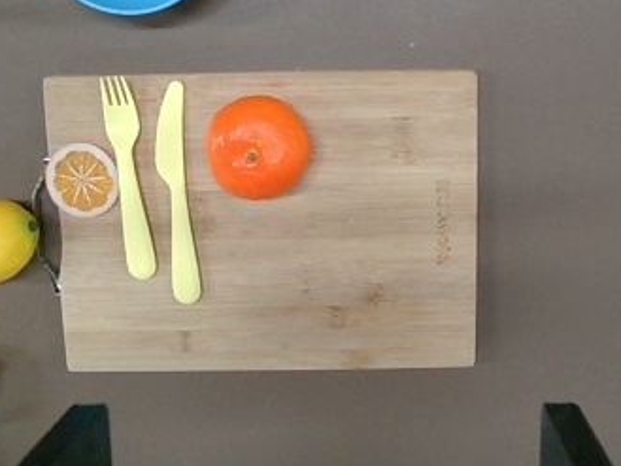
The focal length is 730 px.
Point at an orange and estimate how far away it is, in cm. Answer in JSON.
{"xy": [261, 146], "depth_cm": 50.9}
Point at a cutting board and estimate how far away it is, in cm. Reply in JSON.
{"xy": [350, 272], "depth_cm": 57.6}
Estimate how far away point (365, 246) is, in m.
0.57
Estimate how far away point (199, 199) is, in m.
0.57
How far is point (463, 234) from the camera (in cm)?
57.3
